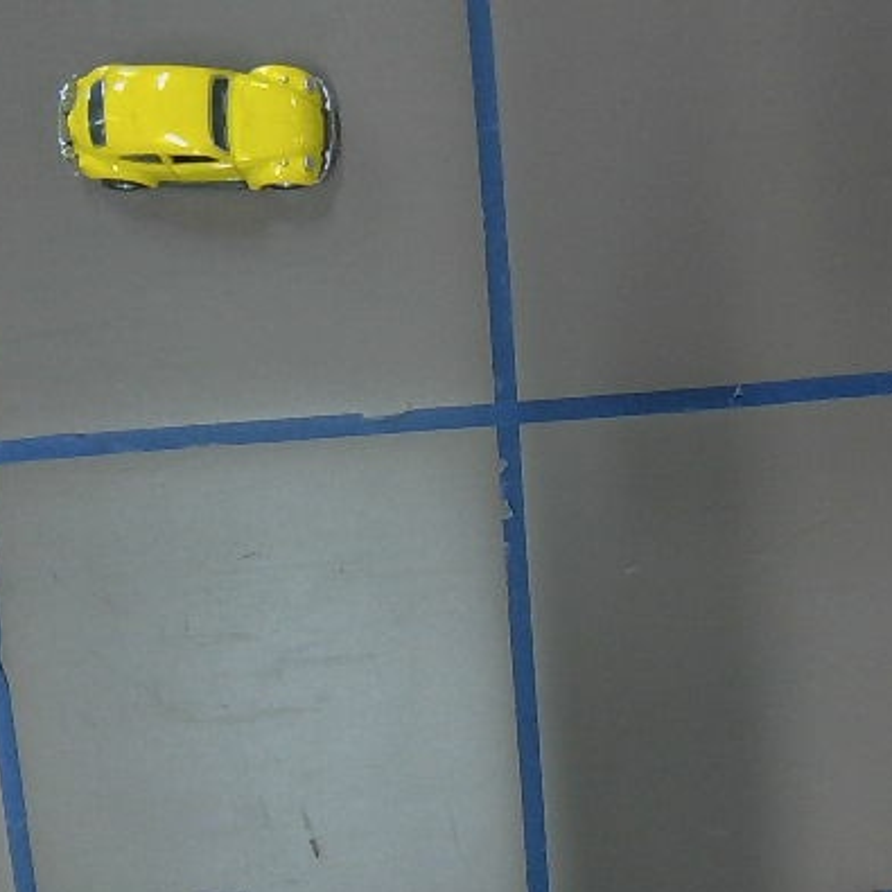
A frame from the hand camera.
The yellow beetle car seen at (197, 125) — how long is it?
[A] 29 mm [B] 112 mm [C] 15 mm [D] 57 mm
[B]
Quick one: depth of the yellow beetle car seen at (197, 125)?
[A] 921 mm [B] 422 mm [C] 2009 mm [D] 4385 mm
[B]
